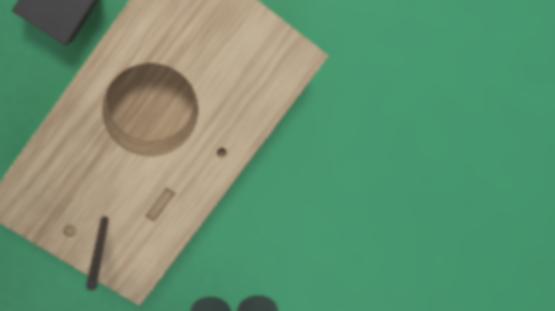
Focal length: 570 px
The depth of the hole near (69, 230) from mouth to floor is 0.003 metres.
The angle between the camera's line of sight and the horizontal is 70°.
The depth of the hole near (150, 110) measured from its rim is 0.032 metres.
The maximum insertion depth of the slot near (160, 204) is 0.006 metres.
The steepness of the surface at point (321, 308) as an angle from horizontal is 0°.
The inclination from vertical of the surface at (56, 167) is 90°.
